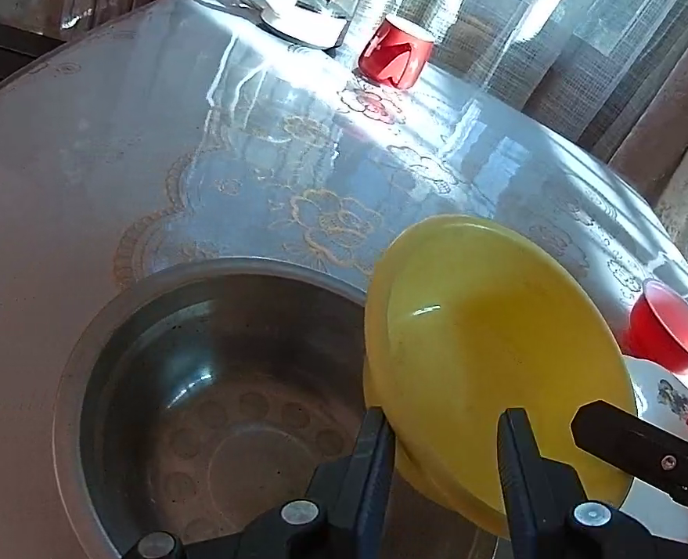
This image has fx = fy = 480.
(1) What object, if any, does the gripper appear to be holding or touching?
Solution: The gripper appears to be holding or touching a yellow bowl.
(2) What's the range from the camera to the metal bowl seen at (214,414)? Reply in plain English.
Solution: The metal bowl seen at (214,414) lies at roughly 22.0 centimetres from the camera.
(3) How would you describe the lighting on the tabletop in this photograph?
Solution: Bright light from the curtained side produces strong glare and reflections on the glossy tabletop.
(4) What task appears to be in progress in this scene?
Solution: A bowl appears to be being moved into or out of a larger metal basin.
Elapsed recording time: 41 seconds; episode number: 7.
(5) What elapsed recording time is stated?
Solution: 41 seconds
